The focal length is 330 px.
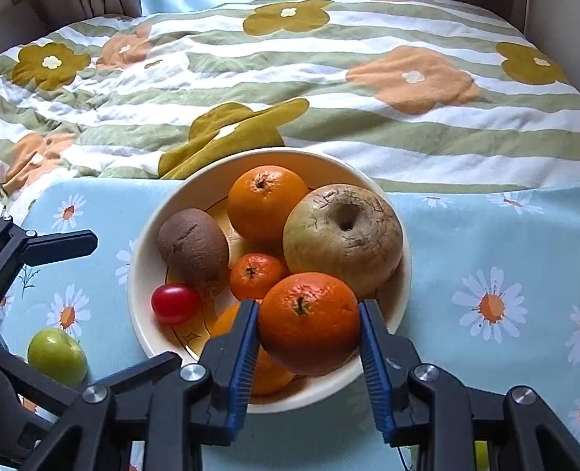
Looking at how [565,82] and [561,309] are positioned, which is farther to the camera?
[565,82]

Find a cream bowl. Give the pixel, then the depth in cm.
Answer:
(143, 317), 21.2 cm

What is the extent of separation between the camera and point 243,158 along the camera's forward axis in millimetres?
268

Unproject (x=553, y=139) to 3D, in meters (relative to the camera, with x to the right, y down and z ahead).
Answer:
(0.495, -0.179, 0.460)

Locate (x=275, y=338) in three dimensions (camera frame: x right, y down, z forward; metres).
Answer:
(-0.005, 0.033, 0.102)

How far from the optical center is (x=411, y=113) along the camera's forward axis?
56.1 centimetres

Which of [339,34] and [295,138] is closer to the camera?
[295,138]

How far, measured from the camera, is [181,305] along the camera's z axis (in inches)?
8.52

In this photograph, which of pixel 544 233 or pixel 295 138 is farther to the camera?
pixel 295 138

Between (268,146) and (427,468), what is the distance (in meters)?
0.547

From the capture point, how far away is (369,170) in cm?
51.5

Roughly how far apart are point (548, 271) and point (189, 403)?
0.272 metres

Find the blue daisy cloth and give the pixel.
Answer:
[522, 290]

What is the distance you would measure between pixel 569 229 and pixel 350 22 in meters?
0.792

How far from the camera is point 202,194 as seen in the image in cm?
27.1

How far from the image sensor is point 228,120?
620mm

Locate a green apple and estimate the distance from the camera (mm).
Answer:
(57, 355), 192 mm

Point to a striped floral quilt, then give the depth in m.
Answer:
[305,85], 0.652 m

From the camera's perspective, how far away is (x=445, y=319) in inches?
8.27

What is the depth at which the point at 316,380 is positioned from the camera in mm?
183

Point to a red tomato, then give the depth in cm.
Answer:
(174, 302), 21.5 cm

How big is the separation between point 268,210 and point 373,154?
14.38 inches
